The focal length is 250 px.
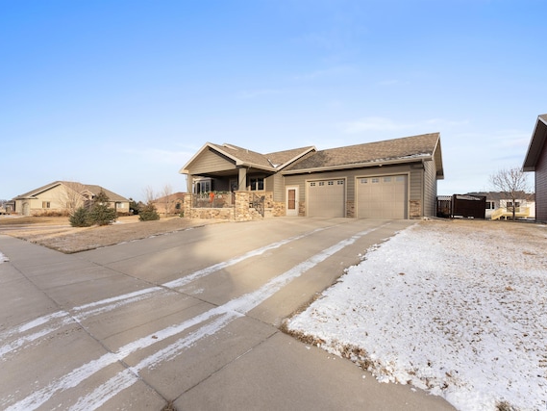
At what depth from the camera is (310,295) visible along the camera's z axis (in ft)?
13.3

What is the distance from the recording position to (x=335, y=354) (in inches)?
102

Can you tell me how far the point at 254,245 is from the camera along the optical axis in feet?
24.8

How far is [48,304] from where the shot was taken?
4.02 m

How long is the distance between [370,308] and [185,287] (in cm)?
320

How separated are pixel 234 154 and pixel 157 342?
48.4 feet

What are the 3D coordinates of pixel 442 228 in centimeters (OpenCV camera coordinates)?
(673, 92, 1023)

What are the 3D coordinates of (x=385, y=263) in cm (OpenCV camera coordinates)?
(232, 120, 532)

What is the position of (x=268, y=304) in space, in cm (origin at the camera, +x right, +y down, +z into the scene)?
(-7, 149, 381)

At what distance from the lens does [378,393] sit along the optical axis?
2078 millimetres

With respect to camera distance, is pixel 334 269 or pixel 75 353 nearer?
pixel 75 353

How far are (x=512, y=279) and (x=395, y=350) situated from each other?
319cm

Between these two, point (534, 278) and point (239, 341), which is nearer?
point (239, 341)

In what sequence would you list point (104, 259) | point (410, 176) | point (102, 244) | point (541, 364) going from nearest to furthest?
point (541, 364)
point (104, 259)
point (102, 244)
point (410, 176)

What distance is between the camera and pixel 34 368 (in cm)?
244

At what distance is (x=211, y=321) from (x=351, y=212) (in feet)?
44.6

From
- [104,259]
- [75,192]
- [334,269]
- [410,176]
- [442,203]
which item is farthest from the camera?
[75,192]

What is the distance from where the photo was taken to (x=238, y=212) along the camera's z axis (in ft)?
52.3

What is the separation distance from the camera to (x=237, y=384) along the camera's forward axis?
7.18ft

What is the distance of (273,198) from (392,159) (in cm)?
800

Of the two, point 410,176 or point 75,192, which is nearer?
point 410,176

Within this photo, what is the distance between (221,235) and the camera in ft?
31.7

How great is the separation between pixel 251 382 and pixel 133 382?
3.44 ft
